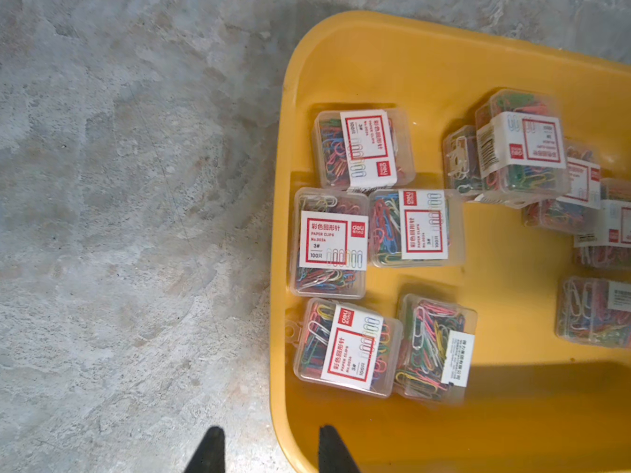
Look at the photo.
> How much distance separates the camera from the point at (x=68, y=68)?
19.8 cm
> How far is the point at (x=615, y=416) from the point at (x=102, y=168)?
43.4 cm
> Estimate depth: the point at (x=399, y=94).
25.2 cm
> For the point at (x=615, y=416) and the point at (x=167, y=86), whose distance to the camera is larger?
The point at (x=615, y=416)
